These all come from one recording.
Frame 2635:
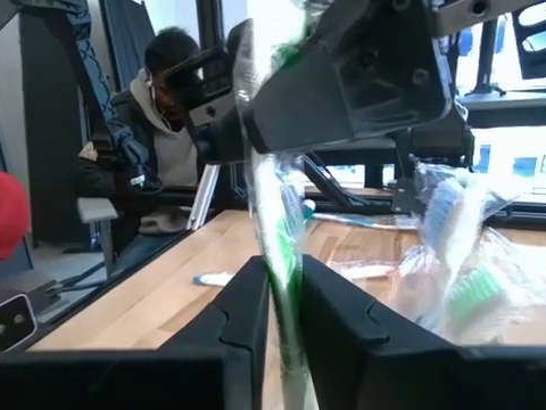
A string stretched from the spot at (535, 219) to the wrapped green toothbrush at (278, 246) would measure 22.3 inches.
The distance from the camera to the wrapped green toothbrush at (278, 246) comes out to 3.7 inches.
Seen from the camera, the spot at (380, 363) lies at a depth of 2.1 inches.
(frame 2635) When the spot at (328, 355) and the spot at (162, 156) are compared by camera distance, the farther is the spot at (162, 156).
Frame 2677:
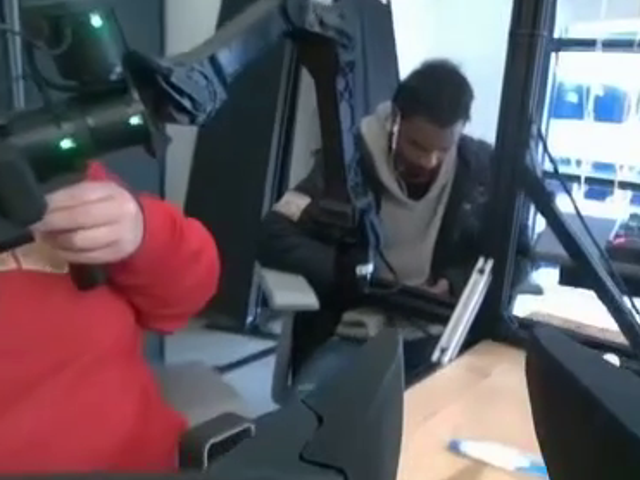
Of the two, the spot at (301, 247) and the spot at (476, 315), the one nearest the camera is the spot at (476, 315).
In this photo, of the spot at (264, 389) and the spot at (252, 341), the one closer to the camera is the spot at (264, 389).
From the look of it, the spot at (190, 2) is 110.4 inches from the camera.
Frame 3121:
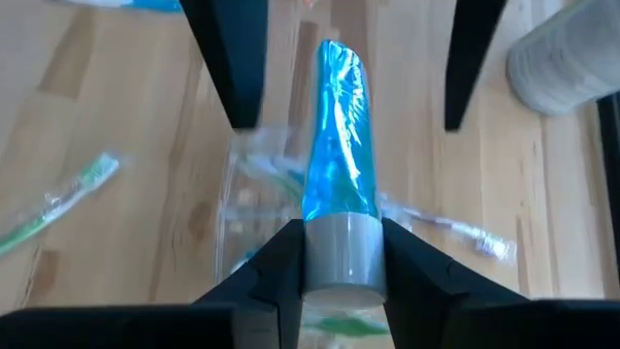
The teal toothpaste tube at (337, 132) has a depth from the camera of 4.0 inches.
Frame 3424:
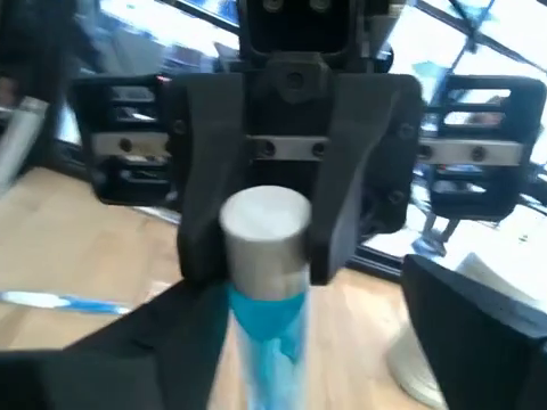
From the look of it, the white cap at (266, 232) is 3.2 inches from the camera.
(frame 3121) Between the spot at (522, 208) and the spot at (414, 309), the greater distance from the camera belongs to the spot at (522, 208).
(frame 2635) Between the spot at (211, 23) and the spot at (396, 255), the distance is 17.8 inches.
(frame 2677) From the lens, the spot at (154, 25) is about 75.8 inches away.
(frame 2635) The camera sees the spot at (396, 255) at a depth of 19.0 inches.
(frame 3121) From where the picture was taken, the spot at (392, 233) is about 3.6 inches away.
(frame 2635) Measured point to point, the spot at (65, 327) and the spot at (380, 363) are 15.5 inches apart.
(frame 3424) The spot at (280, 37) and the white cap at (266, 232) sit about 4.1 inches from each other.
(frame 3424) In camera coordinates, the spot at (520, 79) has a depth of 5.0 inches.
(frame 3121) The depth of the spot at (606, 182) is 16.1 inches.
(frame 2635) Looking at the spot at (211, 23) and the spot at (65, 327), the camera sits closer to the spot at (65, 327).
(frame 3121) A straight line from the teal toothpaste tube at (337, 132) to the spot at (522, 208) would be 14.1 inches long.
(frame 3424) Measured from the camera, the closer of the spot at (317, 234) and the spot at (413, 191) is the spot at (317, 234).
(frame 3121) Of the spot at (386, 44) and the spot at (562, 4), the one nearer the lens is the spot at (386, 44).
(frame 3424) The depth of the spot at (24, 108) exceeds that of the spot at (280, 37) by 14.9 inches.
